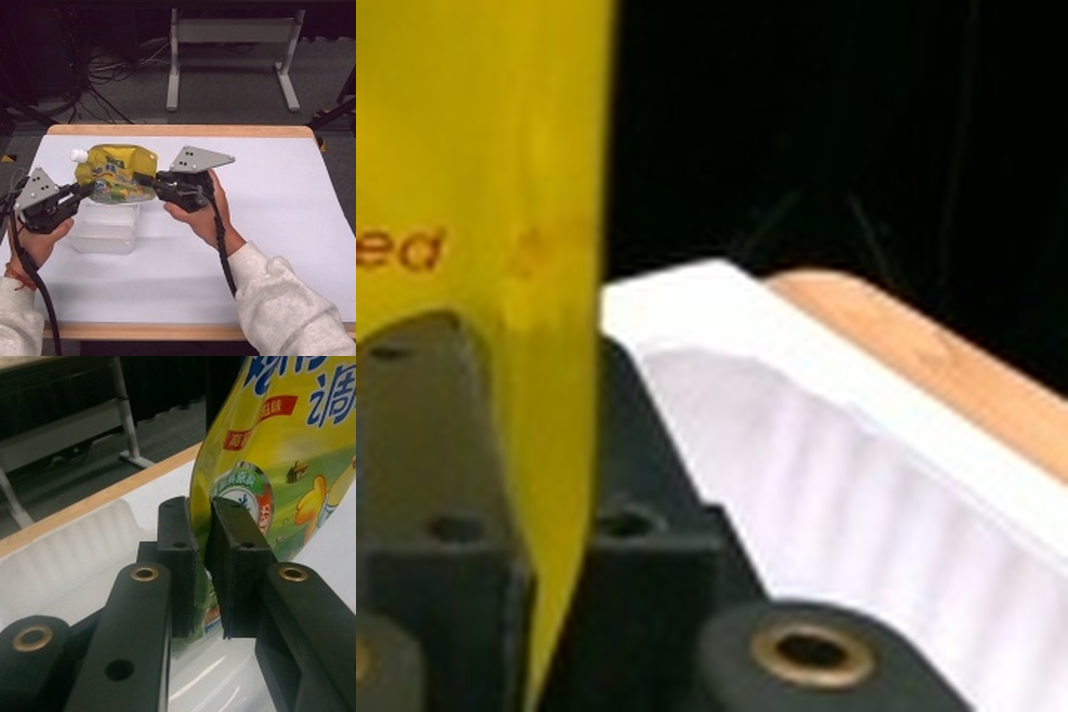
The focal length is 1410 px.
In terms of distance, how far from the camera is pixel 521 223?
91 millimetres

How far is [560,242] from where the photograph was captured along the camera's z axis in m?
0.089

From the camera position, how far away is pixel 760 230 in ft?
5.147

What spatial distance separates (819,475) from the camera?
1.129ft

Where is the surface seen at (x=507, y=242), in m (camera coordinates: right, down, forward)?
(-0.014, -0.008, 0.093)

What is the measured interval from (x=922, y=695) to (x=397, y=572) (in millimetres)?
26

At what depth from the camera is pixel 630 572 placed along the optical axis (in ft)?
0.259

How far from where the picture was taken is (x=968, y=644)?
12.46 inches

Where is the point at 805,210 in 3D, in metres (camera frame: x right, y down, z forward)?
(0.089, -0.154, 1.550)

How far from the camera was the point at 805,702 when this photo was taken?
0.229 ft

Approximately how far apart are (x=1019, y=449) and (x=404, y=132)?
459mm

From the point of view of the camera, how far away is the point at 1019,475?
1.641 feet

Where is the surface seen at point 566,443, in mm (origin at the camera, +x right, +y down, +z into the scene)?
(-9, 5, 86)

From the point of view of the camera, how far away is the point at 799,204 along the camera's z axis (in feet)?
5.073
